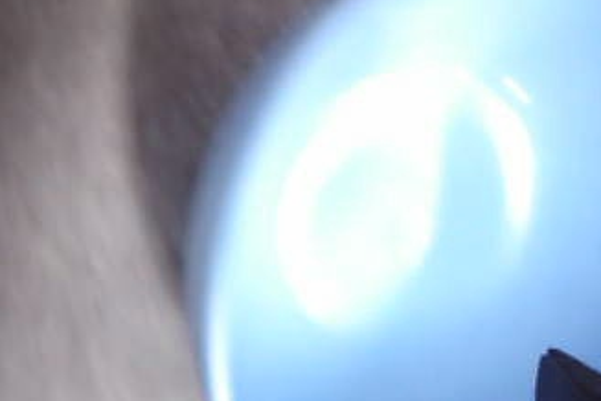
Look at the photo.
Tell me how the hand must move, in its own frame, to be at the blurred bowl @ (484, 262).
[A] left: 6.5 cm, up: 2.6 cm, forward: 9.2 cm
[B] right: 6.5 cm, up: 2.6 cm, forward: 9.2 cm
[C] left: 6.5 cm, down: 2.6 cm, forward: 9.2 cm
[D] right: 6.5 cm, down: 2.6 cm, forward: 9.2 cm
D
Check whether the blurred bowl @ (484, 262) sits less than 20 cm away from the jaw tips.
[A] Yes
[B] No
A
